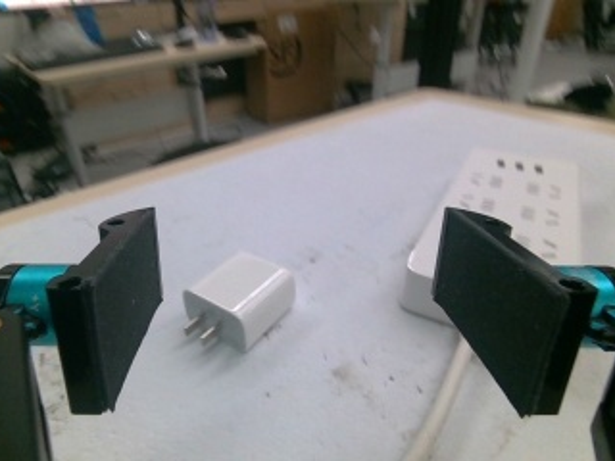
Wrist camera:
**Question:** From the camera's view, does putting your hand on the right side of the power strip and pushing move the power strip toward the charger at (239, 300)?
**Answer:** yes

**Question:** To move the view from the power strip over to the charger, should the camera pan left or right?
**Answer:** left

